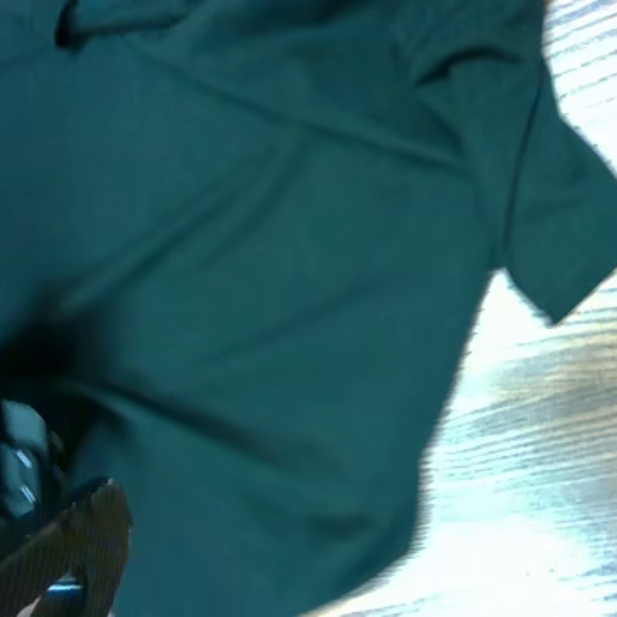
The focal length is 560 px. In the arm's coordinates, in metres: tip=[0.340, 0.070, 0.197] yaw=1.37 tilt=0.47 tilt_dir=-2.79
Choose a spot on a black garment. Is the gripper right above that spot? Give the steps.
Black garment: pixel (242, 180)
Going straight down, the gripper lands at: (485, 360)
Gap right in the picture ≈ -0.144 m
Gap up in the picture ≈ 0.101 m
Picture right, in the arm's axes = (cos(yaw), sin(yaw)) = (cos(1.37), sin(1.37)) = (0.199, 0.980)
Picture up, in the arm's axes = (-sin(yaw), cos(yaw)) = (-0.980, 0.199)
Move = gap right × picture right + gap up × picture up = -0.144 × (0.199, 0.980) + 0.101 × (-0.980, 0.199) = (-0.128, -0.121) m
Target = tip + move = (0.340, 0.070) + (-0.128, -0.121) = (0.212, -0.051) m
Length of the move = √((-0.128)² + (-0.121)²) = 0.176 m
Lined up (within 0.02 m)? 0.176 ≥ 0.02, so no
